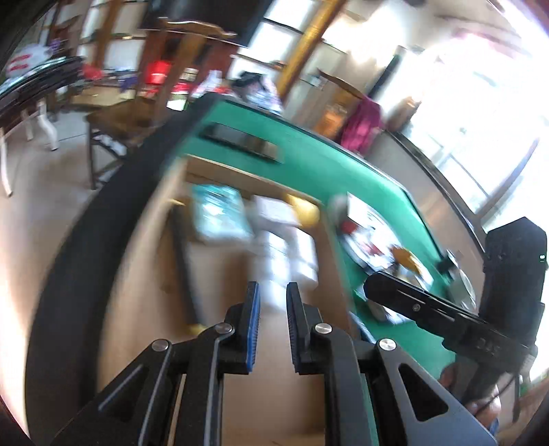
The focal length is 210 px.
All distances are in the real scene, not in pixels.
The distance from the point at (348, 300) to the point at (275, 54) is 2249 mm.
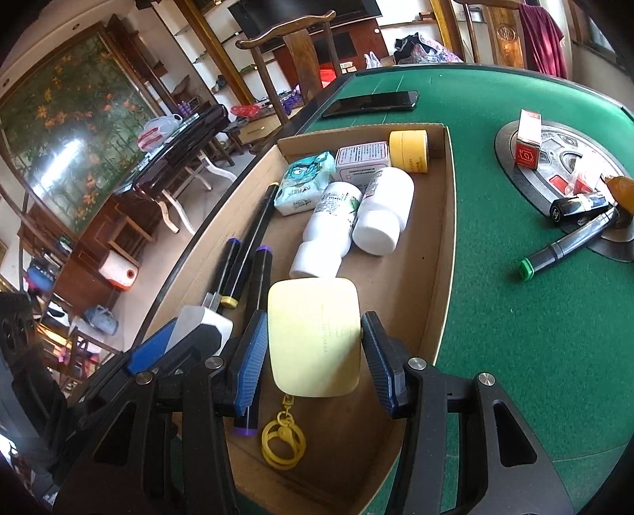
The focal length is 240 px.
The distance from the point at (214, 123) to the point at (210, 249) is 1609 mm.
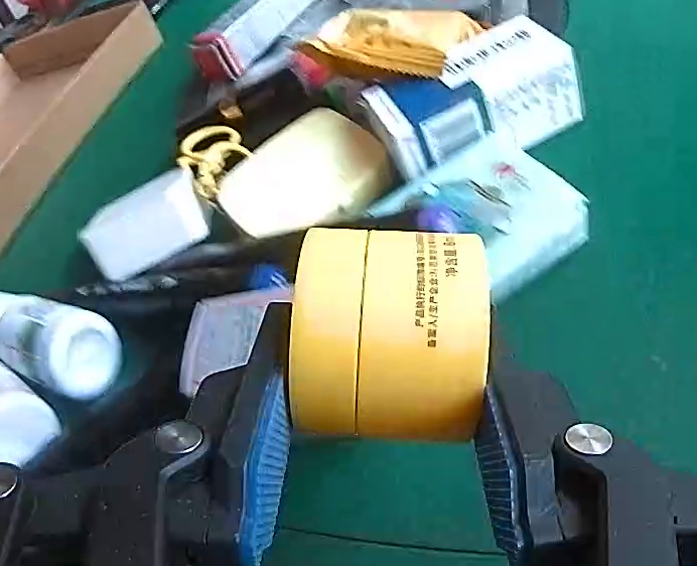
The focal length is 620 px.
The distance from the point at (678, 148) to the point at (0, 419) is 262 mm.
